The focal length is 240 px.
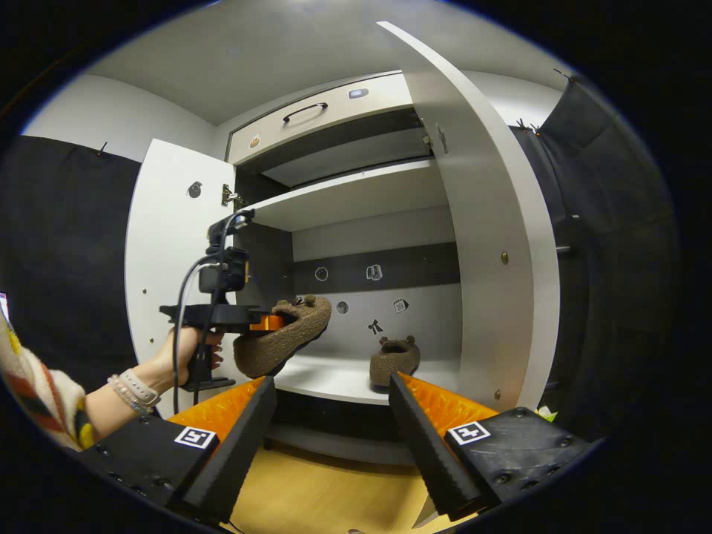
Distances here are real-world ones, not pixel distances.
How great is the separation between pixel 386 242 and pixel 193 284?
51.0 cm

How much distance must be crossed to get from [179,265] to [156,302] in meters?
0.096

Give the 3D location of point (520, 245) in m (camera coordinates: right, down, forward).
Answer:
(0.086, -0.013, 0.101)

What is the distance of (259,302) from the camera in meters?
0.580

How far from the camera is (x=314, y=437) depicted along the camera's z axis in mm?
420

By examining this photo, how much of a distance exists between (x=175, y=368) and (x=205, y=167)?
50.7 centimetres

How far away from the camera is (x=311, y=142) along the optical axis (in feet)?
1.630

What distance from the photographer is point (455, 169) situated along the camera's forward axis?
226 millimetres

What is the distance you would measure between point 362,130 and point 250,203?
14.62 inches

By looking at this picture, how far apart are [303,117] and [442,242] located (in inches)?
20.24

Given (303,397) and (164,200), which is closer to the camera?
(164,200)

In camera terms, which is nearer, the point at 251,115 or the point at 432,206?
the point at 432,206

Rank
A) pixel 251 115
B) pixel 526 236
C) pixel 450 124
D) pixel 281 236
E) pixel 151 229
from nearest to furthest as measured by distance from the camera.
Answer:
1. pixel 526 236
2. pixel 450 124
3. pixel 151 229
4. pixel 281 236
5. pixel 251 115

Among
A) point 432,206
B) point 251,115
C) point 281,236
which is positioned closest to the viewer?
point 432,206

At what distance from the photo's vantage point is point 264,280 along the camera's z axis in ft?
2.016

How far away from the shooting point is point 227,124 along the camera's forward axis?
1.715m

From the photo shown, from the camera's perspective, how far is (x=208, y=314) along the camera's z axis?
238mm

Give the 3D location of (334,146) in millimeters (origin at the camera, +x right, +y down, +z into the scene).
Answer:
(-46, -354, 536)

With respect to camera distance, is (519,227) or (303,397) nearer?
(519,227)

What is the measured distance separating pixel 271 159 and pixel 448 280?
601mm

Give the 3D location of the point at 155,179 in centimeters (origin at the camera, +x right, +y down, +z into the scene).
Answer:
(-39.3, -20.9, 31.1)

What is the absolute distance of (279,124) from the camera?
0.482 metres

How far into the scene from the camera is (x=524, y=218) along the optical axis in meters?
0.090
